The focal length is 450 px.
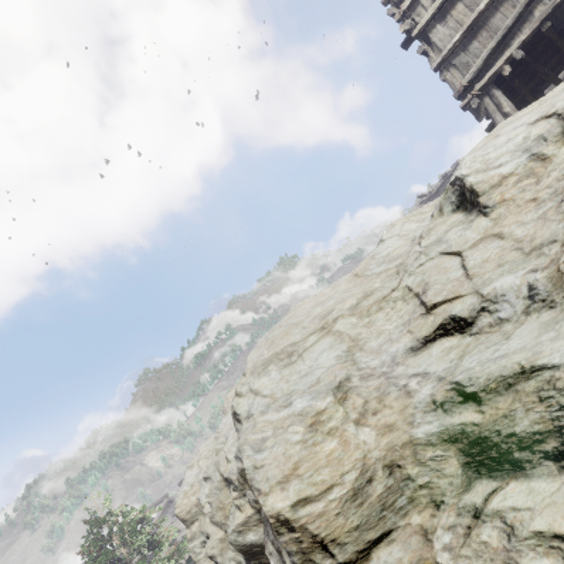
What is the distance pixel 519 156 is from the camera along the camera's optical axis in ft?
12.8

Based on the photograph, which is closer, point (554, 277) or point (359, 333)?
point (554, 277)

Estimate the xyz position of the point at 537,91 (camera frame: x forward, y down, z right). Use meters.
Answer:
(12.98, -5.56, 7.57)

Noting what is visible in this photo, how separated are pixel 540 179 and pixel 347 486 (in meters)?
2.96

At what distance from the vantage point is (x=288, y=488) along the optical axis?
3225 millimetres

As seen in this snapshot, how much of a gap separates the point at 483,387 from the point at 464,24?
11.2m

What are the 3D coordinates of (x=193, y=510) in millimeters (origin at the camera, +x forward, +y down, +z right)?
(10544, 5402, -2022)

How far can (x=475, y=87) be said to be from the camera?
1085 cm

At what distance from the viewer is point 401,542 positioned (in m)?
3.08

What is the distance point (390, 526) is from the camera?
316 centimetres

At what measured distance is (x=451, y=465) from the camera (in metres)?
3.04

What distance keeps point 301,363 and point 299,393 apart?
456mm

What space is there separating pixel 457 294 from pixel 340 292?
1860 mm

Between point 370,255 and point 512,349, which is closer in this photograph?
point 512,349

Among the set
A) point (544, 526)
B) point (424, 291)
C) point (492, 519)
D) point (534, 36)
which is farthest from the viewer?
point (534, 36)

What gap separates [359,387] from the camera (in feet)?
12.3

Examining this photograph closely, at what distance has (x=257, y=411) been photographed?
4212 millimetres

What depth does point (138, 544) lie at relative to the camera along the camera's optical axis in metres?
17.0

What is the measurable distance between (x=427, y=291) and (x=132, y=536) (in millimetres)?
17630

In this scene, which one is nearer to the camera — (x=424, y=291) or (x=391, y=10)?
(x=424, y=291)

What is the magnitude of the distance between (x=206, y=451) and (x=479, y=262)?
961 cm

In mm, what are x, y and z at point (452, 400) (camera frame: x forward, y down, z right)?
(2994, 837, 1201)

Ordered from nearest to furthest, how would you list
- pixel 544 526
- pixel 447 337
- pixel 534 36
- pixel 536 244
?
pixel 544 526
pixel 536 244
pixel 447 337
pixel 534 36
